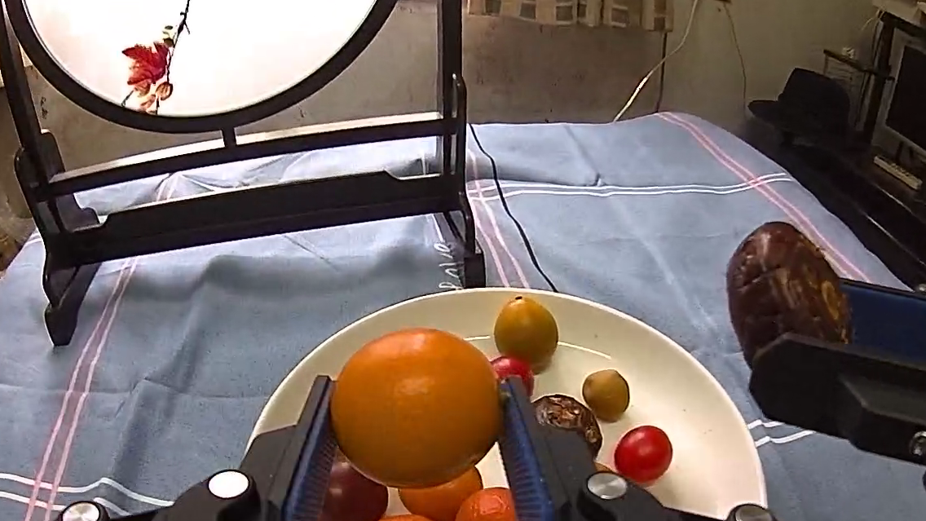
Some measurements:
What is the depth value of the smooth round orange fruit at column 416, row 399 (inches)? Around 3.9 inches.
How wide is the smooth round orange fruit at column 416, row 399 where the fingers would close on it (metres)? roughly 0.036 metres
